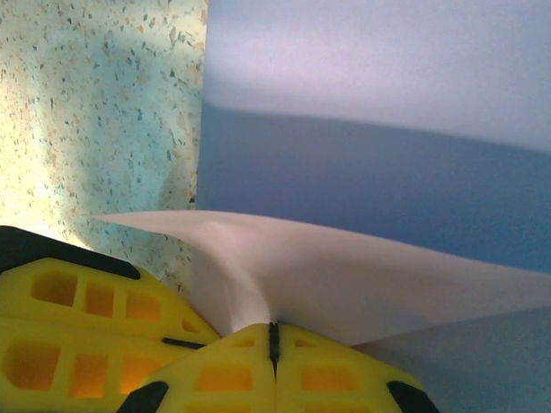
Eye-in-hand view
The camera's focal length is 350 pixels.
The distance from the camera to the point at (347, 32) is 6.7 centimetres.
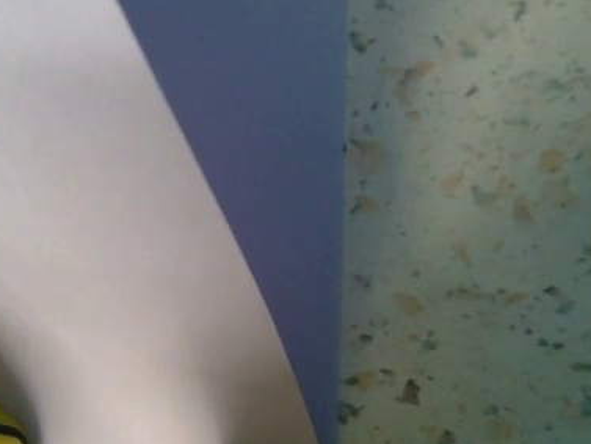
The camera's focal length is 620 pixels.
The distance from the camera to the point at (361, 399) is 8.0 centimetres.
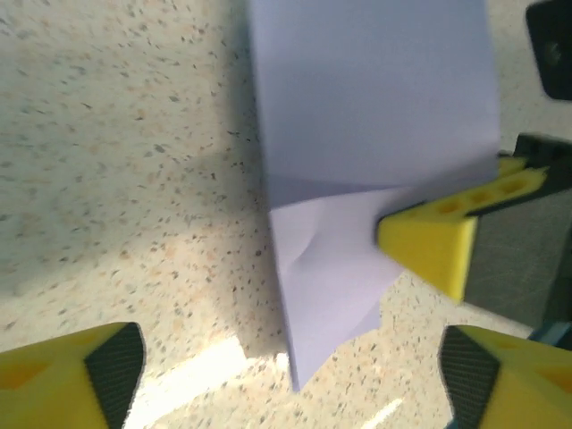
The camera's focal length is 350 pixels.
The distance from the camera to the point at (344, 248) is 15.5 centimetres.
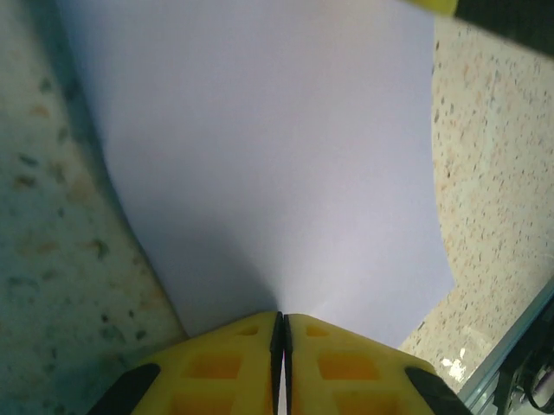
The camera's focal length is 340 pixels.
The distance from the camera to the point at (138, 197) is 6.1 centimetres.
